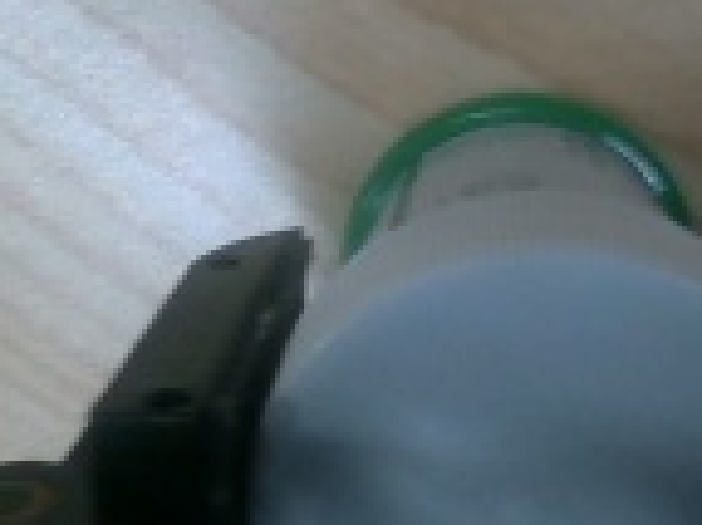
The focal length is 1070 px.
Q: Give the depth of the small bottle at (x=547, y=502) relative to the camera. Use centimeters. Tell me briefly.
A: That's 6.9 cm.
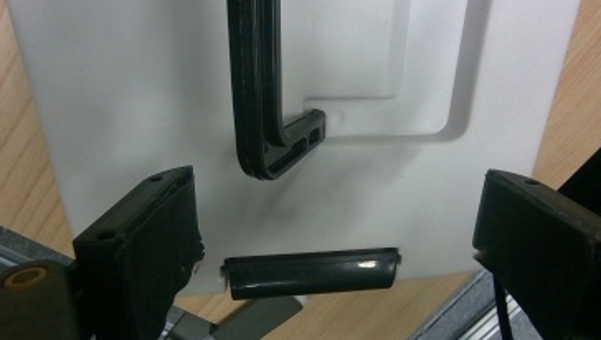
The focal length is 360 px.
Q: Give the depth of the latch at (x=309, y=273) relative to the camera. Use centimeters. Tell me briefly.
A: That's 13.7 cm.
